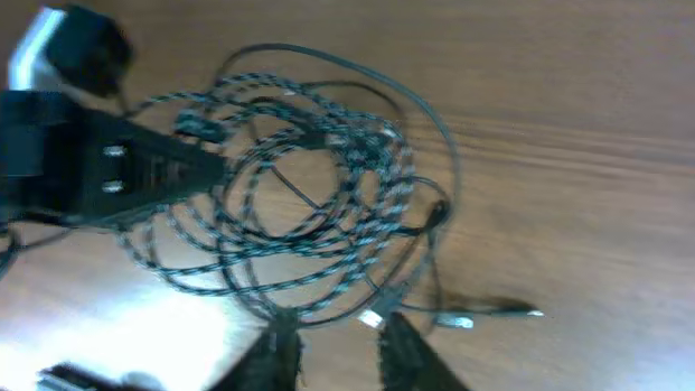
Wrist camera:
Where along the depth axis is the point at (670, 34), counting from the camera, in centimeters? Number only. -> 29.6
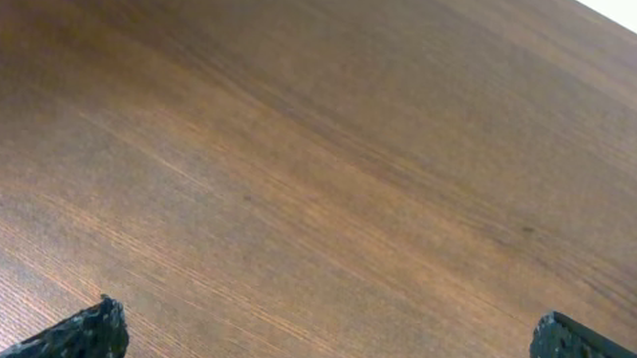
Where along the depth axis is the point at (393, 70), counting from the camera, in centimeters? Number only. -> 49.0
